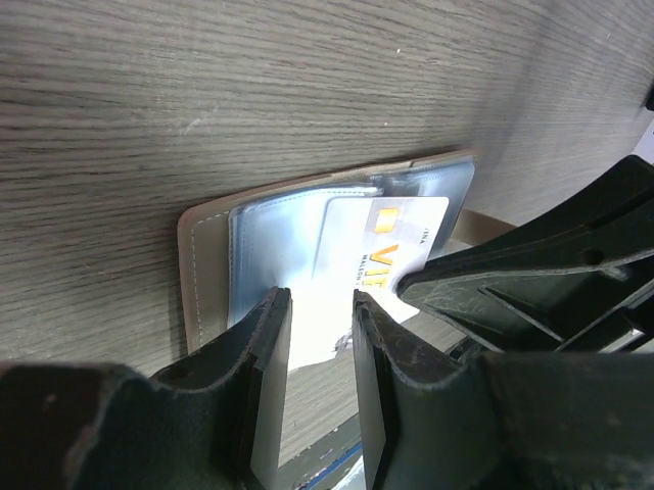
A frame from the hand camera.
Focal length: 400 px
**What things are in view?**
A brown-edged holder with clear sleeves, a white card with orange markings, black gripper parts and a grey wood-grain surface are in view.

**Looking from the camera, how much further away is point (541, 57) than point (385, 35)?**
8.3 centimeters.

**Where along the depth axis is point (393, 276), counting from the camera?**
18.2 centimeters.

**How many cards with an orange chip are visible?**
There is one card with an orange chip.

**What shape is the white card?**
The white card is rectangular.

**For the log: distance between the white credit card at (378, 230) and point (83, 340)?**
10.8 centimeters.

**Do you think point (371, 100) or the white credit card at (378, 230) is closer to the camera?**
Point (371, 100).

